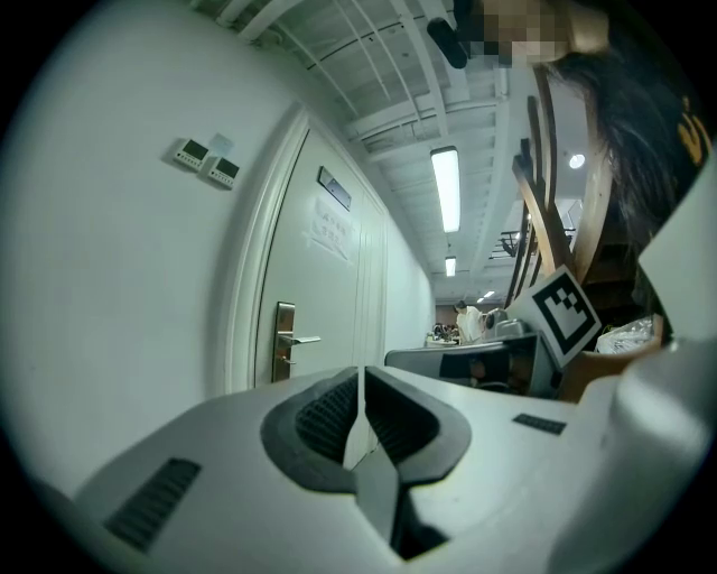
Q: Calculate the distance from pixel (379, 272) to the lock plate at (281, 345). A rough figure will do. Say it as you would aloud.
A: ninety centimetres
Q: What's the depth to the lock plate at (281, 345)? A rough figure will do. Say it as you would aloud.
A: fifty-two centimetres
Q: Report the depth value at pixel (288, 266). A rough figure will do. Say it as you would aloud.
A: fifty-eight centimetres
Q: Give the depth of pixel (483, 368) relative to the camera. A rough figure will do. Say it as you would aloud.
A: ten centimetres
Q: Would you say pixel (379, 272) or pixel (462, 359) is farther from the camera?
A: pixel (379, 272)
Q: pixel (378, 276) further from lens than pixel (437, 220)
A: no
